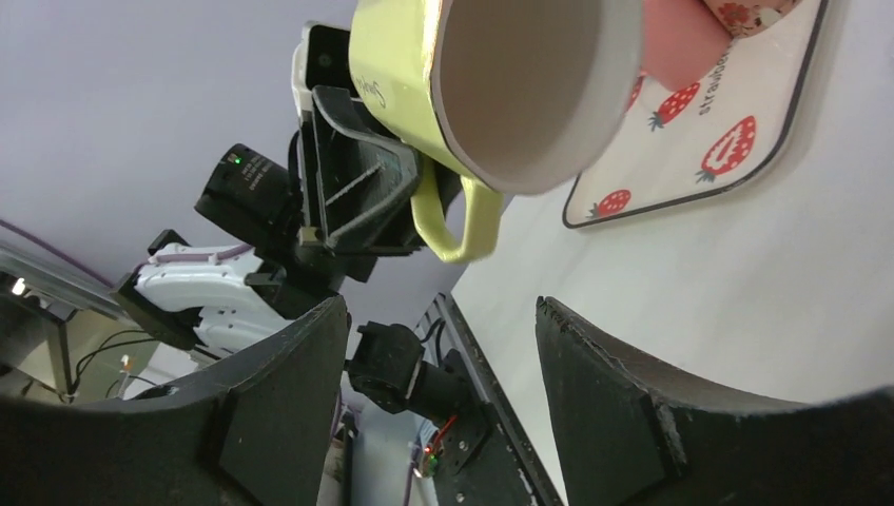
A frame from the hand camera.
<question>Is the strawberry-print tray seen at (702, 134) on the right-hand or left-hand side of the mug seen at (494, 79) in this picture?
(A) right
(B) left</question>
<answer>(A) right</answer>
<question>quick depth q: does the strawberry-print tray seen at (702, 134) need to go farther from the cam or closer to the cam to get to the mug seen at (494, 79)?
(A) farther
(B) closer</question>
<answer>(B) closer</answer>
